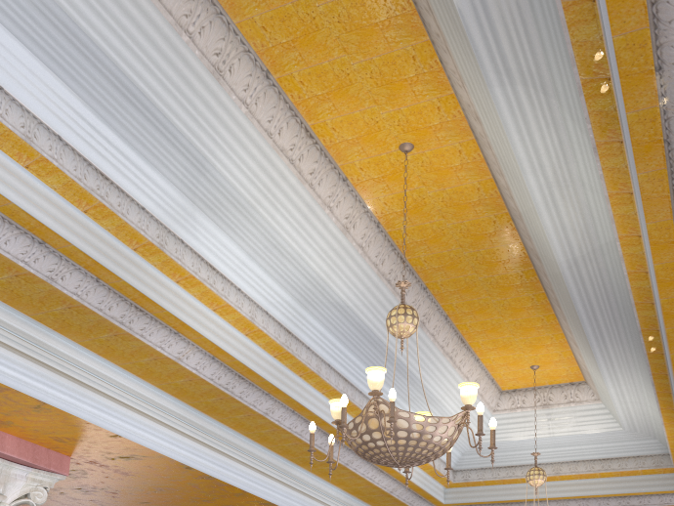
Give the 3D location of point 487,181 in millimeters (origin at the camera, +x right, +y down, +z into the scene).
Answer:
(995, -439, 6024)

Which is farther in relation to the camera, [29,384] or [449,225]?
[449,225]

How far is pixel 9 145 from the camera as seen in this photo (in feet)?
14.1

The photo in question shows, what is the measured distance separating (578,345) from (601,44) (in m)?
4.47

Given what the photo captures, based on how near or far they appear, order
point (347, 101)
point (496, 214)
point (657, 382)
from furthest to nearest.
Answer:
point (657, 382) → point (496, 214) → point (347, 101)

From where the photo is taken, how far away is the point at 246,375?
6.37m

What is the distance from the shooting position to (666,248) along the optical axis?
182 inches

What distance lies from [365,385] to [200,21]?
3903 millimetres

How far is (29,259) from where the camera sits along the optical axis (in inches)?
185

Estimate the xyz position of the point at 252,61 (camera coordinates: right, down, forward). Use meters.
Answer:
(-0.47, -0.99, 5.04)

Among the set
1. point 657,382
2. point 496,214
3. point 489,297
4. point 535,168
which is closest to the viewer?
point 535,168

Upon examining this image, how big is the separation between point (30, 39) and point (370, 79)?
6.14 feet

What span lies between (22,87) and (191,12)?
92cm

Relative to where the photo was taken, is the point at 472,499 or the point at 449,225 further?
the point at 472,499

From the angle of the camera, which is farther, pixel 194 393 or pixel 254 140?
pixel 194 393

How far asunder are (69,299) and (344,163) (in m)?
2.00

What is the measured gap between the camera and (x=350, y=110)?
17.8 feet

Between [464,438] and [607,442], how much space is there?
61.4 inches

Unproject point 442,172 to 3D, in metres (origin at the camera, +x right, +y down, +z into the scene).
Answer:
(0.68, -0.49, 5.94)

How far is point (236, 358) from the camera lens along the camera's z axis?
6082 millimetres

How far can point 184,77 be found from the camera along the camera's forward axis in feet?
15.5

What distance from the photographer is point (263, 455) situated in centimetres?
778

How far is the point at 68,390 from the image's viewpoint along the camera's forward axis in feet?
16.8
